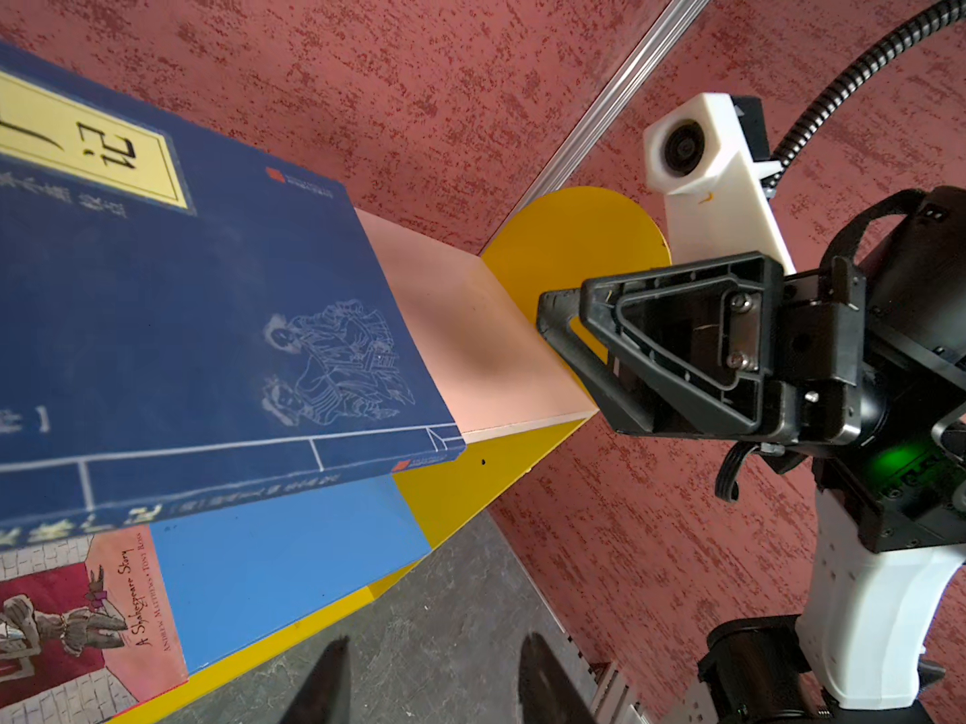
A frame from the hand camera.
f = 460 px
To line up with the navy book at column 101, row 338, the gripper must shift left.
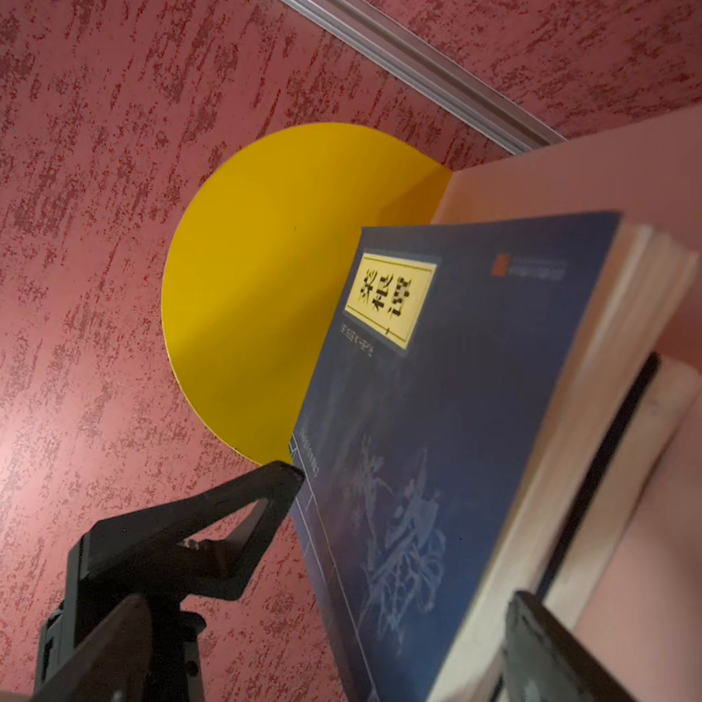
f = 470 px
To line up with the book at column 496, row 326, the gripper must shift right.
